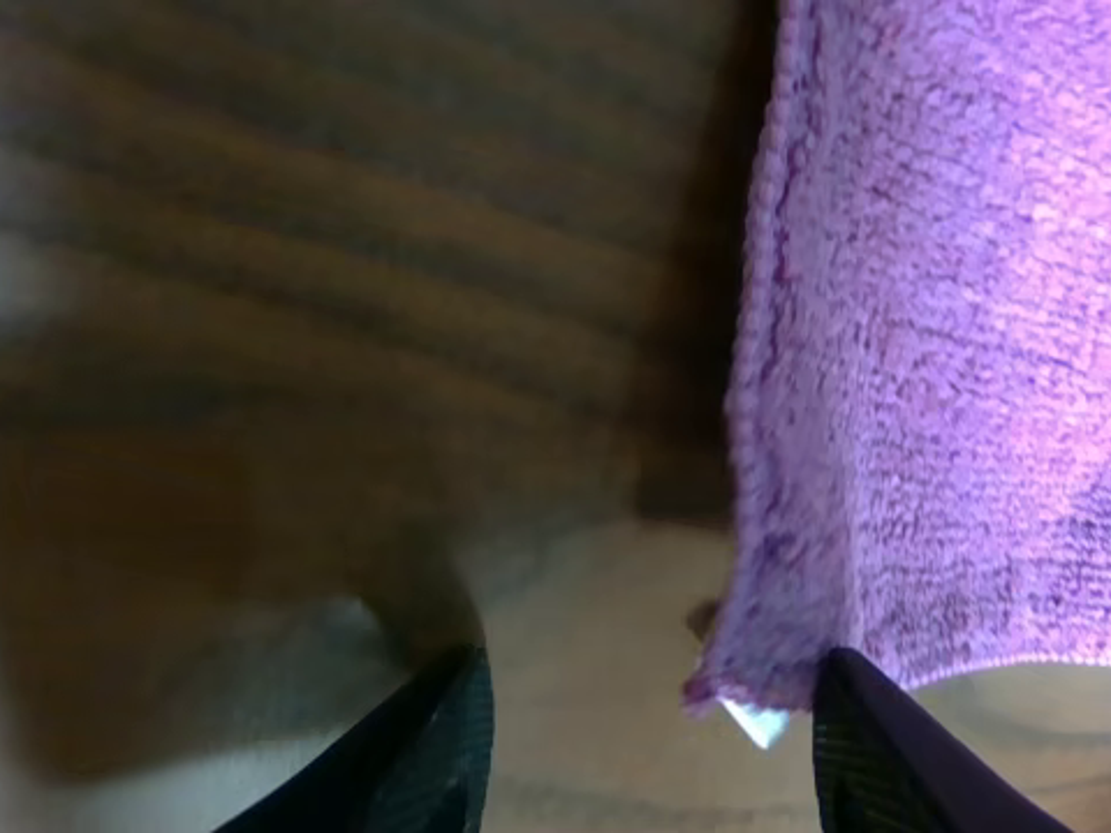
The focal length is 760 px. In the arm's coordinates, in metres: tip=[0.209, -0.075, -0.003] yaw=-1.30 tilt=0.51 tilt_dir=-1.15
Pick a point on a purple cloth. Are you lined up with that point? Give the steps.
Purple cloth: pixel (1054, 396)
Going straight down, the gripper lands at: (600, 631)
Error right in the image ≈ 0.084 m
Error up in the image ≈ 0.023 m
Image right, in the arm's axes = (cos(yaw), sin(yaw)) = (cos(-1.30), sin(-1.30)) = (0.267, -0.964)
Image up, in the arm's axes = (-sin(yaw), cos(yaw)) = (0.964, 0.267)
Move = error right × image right + error up × image up = 0.084 × (0.267, -0.964) + 0.023 × (0.964, 0.267) = (0.045, -0.075) m
New position = tip + move = (0.209, -0.075) + (0.045, -0.075) = (0.254, -0.150) m
Distance to move = √(0.045² + (-0.075)²) = 0.087 m
Lined up (within 0.02 m)? 0.087 ≥ 0.02, so no
